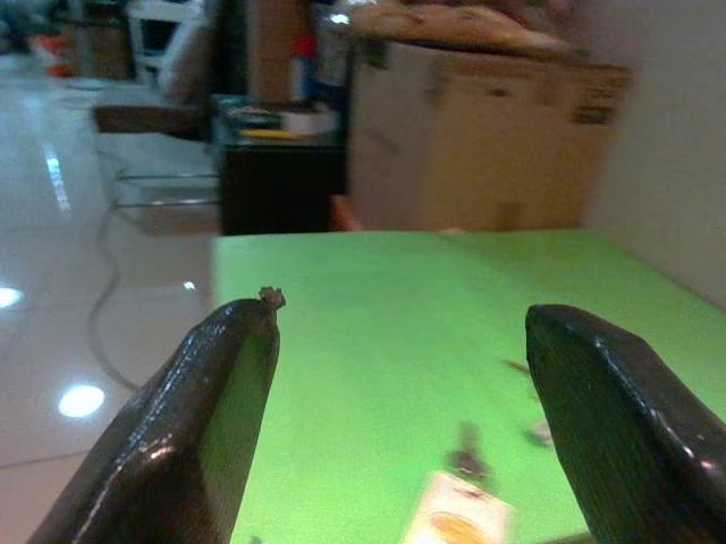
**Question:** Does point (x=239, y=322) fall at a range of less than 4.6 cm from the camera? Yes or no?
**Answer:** No.

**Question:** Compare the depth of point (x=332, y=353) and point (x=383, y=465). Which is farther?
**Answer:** Point (x=332, y=353).

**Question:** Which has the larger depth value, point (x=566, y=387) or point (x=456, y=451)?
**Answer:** Point (x=456, y=451).

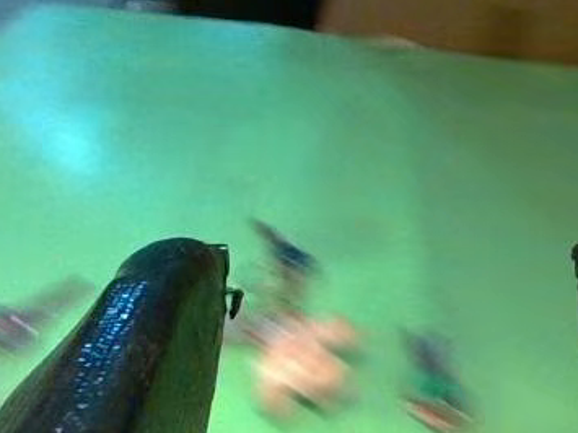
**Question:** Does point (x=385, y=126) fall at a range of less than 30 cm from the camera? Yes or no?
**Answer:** No.

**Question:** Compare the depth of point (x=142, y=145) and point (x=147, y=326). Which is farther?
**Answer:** Point (x=142, y=145).

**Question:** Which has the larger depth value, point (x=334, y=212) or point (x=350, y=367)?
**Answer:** Point (x=334, y=212).

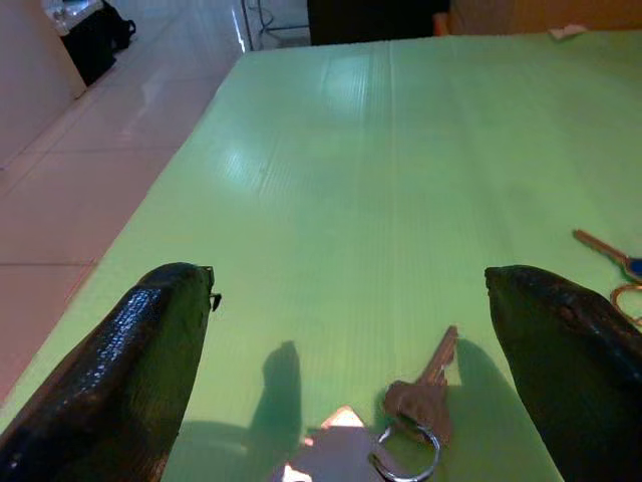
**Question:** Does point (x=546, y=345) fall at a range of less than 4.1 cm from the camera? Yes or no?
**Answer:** No.

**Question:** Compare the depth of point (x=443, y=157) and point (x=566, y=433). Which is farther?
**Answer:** Point (x=443, y=157).

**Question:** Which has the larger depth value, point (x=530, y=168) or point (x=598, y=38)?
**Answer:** Point (x=598, y=38).

